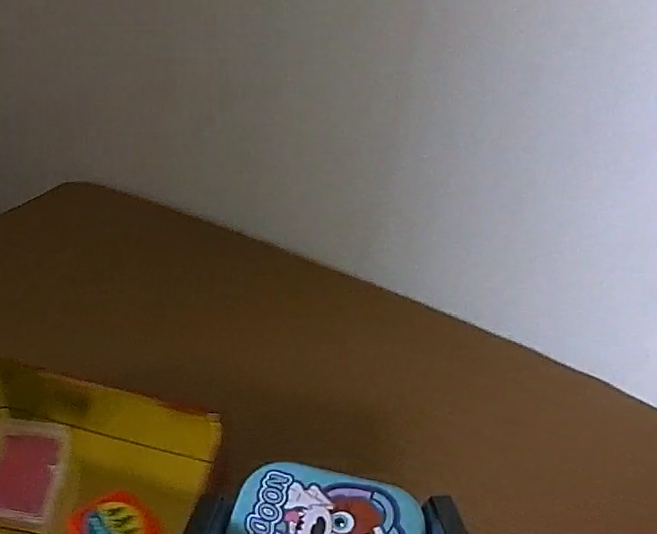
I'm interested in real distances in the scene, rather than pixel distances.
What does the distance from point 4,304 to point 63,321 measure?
64mm

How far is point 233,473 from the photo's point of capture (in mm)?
329

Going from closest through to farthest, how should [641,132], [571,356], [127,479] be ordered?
[127,479] < [641,132] < [571,356]

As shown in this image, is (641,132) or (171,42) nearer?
(641,132)

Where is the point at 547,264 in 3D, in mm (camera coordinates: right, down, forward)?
(187, -7, 448)

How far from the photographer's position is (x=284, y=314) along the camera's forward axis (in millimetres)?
474

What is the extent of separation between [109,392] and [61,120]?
0.47 m

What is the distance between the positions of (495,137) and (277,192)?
0.716 feet

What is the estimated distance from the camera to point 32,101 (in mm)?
642

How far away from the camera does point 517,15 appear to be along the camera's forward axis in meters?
0.38

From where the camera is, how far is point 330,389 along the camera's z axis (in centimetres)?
40.7

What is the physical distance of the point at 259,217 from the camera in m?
0.56

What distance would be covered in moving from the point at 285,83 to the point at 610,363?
0.39m

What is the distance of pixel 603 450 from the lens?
1.285ft

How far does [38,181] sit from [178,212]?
10.65 inches

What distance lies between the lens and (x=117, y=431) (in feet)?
1.04

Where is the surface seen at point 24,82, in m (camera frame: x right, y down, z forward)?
(-0.403, -0.264, 0.634)

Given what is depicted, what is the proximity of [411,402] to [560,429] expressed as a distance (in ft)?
0.42

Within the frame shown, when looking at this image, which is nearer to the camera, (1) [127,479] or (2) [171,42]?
(1) [127,479]

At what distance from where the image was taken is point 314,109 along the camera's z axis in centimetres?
48.8

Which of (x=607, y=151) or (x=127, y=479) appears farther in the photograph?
(x=607, y=151)

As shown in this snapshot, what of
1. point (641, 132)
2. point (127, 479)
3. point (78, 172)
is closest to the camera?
point (127, 479)

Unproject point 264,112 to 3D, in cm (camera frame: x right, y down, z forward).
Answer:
(-6.0, -14.8, 51.0)
